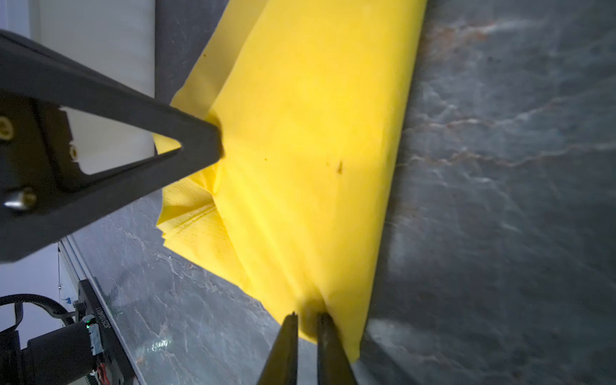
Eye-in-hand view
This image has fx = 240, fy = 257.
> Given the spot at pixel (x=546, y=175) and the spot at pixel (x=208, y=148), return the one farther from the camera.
spot at pixel (x=208, y=148)
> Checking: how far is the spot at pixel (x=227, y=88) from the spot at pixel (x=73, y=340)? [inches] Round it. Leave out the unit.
15
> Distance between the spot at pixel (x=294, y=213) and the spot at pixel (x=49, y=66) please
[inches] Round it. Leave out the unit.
3
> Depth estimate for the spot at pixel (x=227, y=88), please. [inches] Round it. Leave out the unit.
4
